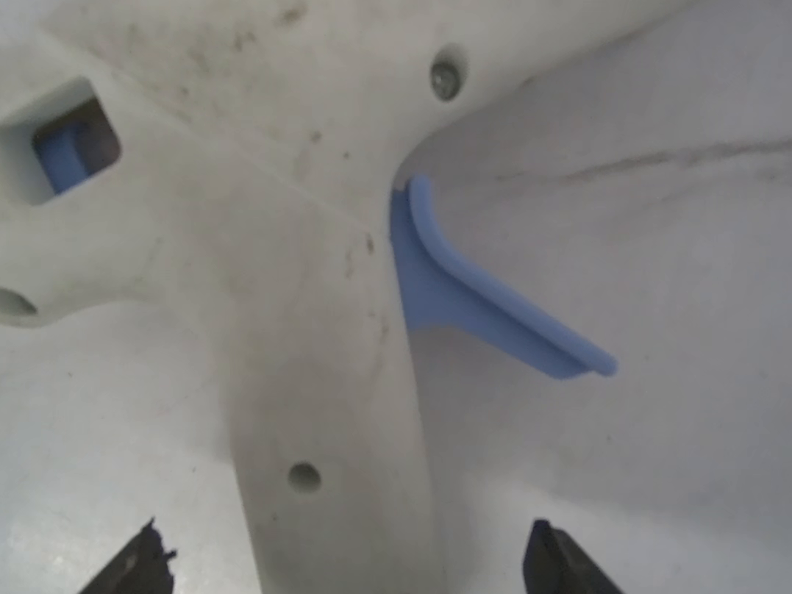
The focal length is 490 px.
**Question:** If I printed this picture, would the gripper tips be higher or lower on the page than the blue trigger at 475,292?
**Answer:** lower

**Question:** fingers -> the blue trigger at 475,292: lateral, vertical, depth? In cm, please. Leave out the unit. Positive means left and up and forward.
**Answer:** (-2.1, +4.7, +1.4)

